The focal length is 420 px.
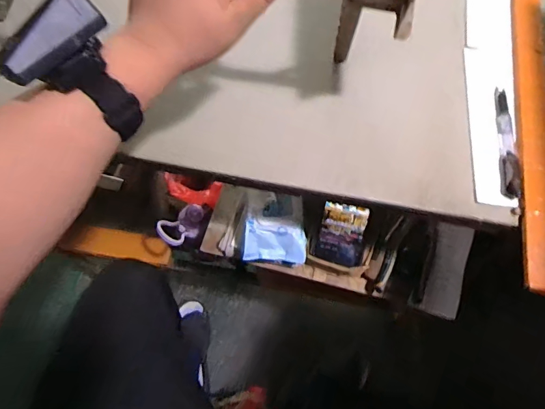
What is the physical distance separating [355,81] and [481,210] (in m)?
0.199

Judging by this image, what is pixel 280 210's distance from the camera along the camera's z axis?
1.941ft

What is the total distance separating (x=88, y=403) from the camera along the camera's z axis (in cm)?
67.0

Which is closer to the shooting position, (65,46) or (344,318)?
(65,46)

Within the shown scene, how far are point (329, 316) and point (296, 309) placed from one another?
0.278ft

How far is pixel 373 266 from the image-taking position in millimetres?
617

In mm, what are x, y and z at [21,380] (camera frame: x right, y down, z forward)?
(-444, 313, 773)

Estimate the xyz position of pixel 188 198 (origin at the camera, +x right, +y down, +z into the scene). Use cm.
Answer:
(-15.7, -1.0, 80.3)

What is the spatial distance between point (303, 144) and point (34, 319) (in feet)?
2.004

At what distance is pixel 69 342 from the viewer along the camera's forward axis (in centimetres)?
66.6

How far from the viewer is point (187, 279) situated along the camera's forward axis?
112.2cm

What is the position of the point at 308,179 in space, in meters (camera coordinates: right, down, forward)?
(0.040, -0.028, 0.469)

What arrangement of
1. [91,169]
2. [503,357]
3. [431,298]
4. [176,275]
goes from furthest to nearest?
[176,275]
[431,298]
[503,357]
[91,169]

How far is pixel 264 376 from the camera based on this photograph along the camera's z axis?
1.033m

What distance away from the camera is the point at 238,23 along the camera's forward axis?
318 mm

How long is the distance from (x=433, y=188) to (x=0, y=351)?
75.5cm

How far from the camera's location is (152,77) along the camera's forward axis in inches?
12.23

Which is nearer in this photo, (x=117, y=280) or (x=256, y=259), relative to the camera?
(x=256, y=259)

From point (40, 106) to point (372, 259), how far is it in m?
0.477

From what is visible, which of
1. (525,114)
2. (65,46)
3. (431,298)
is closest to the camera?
(65,46)

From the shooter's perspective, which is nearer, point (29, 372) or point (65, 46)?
point (65, 46)

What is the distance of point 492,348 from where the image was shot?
1.817 feet

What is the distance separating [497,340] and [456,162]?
272 mm
